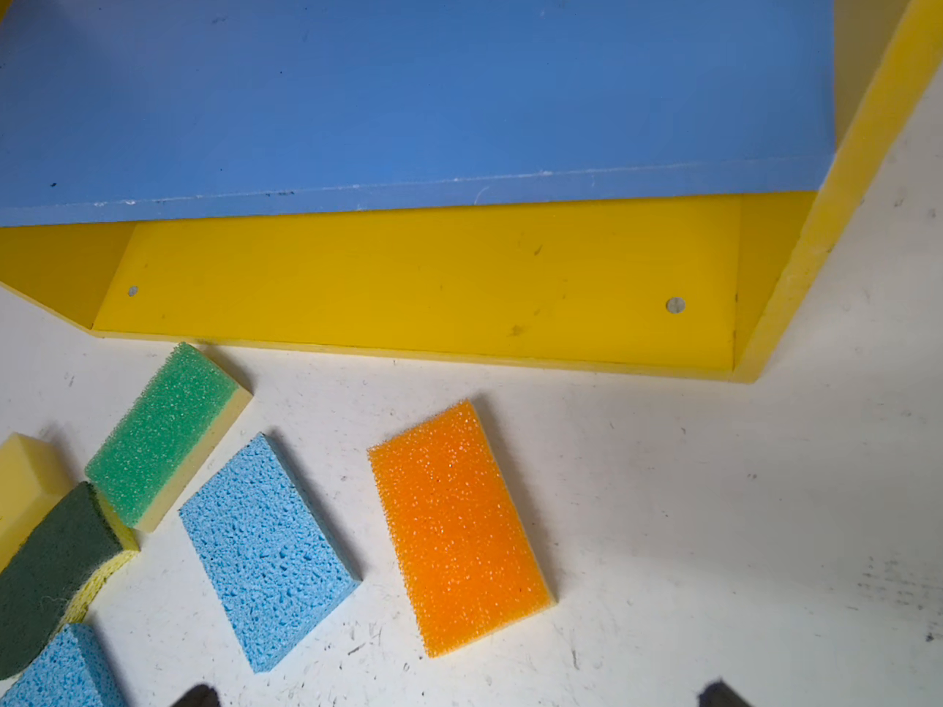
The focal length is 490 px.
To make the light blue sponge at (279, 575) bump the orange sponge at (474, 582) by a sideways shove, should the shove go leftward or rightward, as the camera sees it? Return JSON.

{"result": "rightward"}

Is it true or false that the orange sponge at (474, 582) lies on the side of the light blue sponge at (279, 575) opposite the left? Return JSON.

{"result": "true"}

